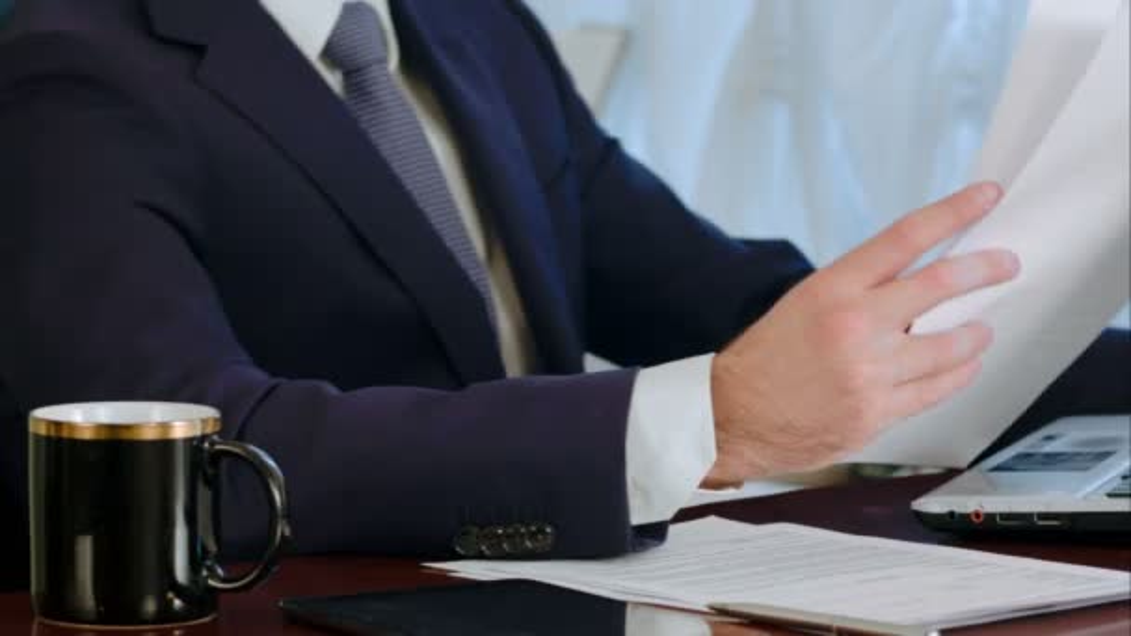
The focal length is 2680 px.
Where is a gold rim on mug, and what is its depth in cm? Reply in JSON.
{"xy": [123, 426], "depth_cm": 116.0}
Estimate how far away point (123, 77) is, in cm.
151.5
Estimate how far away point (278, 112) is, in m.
1.57
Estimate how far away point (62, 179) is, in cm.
145.3
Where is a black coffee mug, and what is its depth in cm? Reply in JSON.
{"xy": [134, 514], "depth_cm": 116.5}
